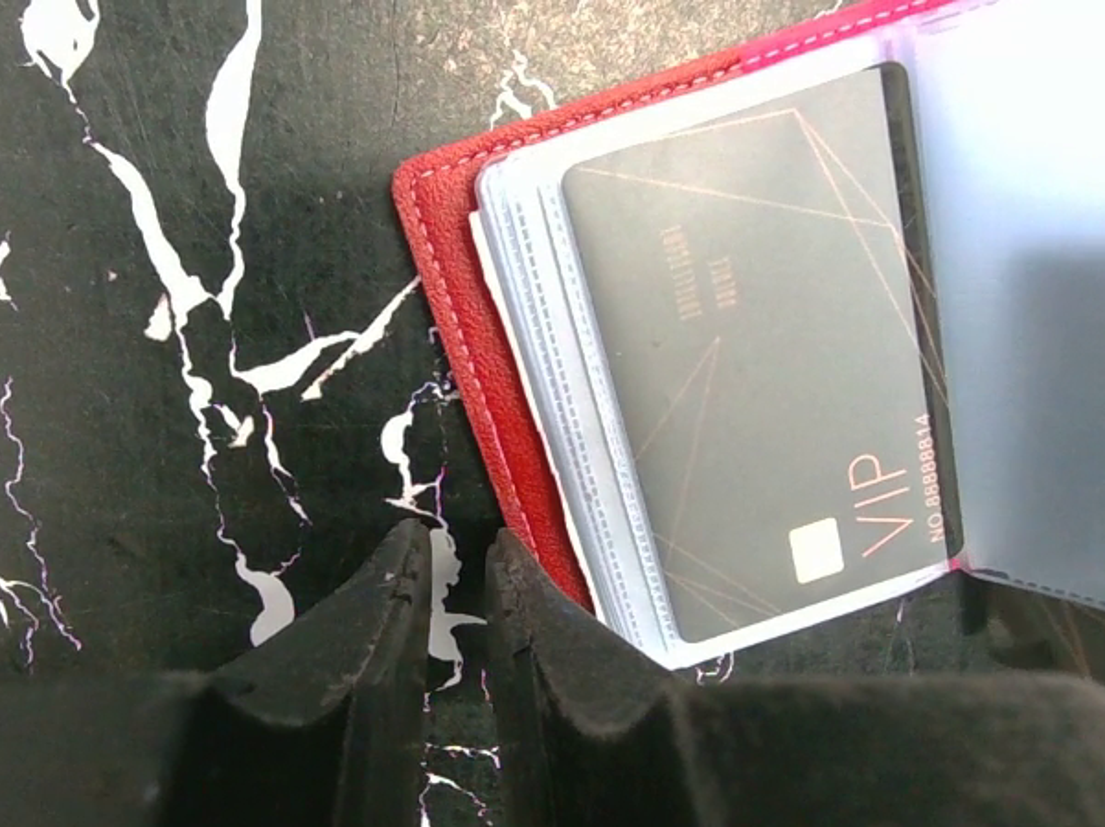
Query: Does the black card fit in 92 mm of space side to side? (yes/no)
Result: yes
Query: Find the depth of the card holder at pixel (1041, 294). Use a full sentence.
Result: The camera's distance to the card holder at pixel (1041, 294) comes out to 122 mm.
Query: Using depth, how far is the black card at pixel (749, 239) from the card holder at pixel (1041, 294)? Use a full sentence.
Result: The straight-line distance between the black card at pixel (749, 239) and the card holder at pixel (1041, 294) is 46 mm.
